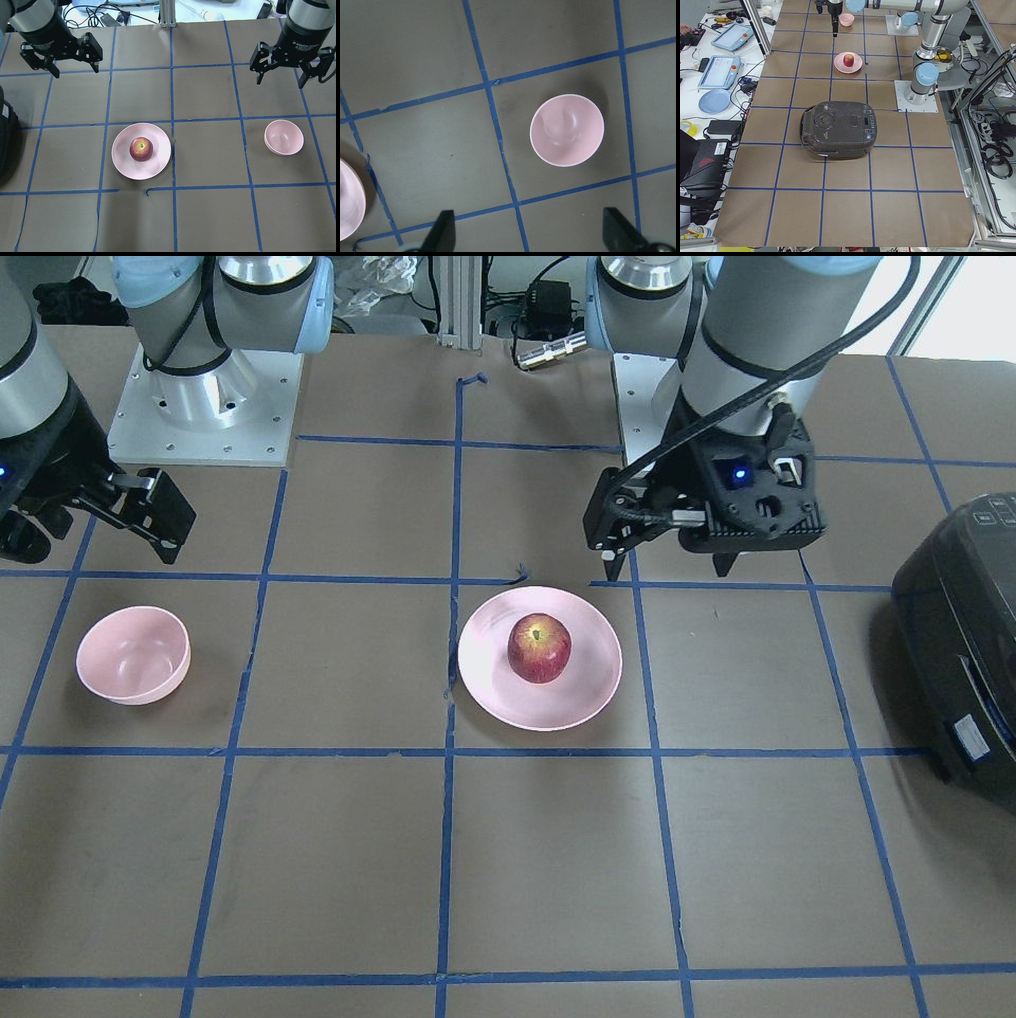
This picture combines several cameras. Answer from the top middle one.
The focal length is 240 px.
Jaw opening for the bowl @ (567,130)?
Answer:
Around 11.8 cm.
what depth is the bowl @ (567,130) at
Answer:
Around 43.8 cm.
